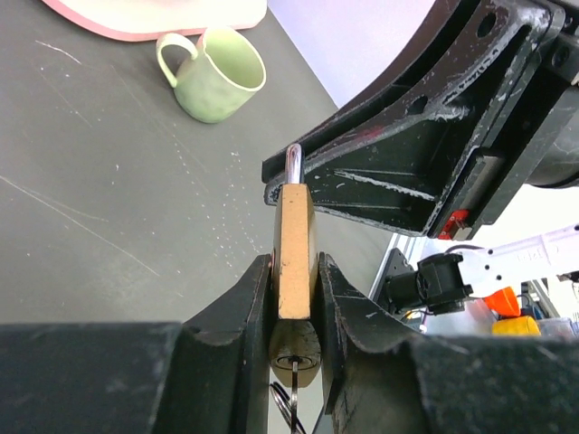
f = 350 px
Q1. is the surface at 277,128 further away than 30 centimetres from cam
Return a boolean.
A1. true

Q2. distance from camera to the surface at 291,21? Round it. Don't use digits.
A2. seventy-one centimetres

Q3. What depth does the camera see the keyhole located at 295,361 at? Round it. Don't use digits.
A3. eleven centimetres

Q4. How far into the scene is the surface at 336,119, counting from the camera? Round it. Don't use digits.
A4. seventeen centimetres

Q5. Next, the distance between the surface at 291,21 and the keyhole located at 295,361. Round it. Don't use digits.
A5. seventy-four centimetres

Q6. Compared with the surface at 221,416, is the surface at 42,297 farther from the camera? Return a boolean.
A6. true

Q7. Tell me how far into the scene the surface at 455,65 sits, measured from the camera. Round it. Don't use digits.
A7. thirteen centimetres

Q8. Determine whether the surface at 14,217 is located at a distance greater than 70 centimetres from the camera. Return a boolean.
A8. false

